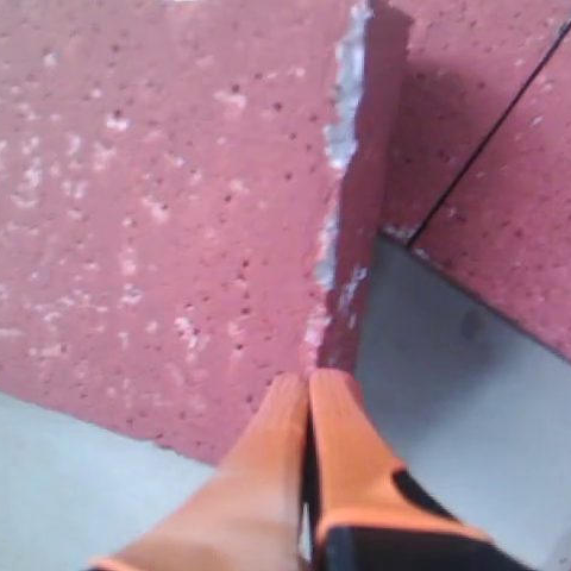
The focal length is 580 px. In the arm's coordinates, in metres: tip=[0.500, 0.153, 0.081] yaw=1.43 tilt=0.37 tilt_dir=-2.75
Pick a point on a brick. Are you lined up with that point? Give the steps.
Brick: pixel (569, 225)
Where the gripper would land: (360, 338)
Gap right in the picture ~ 0.061 m
Gap up in the picture ~ 0.042 m
Picture right, in the arm's axes = (cos(yaw), sin(yaw)) = (cos(1.43), sin(1.43)) = (0.140, 0.990)
Picture up, in the arm's axes = (-sin(yaw), cos(yaw)) = (-0.990, 0.140)
Move = gap right * picture right + gap up * picture up = 0.061 * (0.140, 0.990) + 0.042 * (-0.990, 0.140) = (-0.033, 0.066) m
New position = tip + move = (0.500, 0.153) + (-0.033, 0.066) = (0.467, 0.219) m
Length of the move = sqrt((-0.033)**2 + 0.066**2) = 0.074 m
Lined up (within 0.02 m)? 0.074 >= 0.02, so no
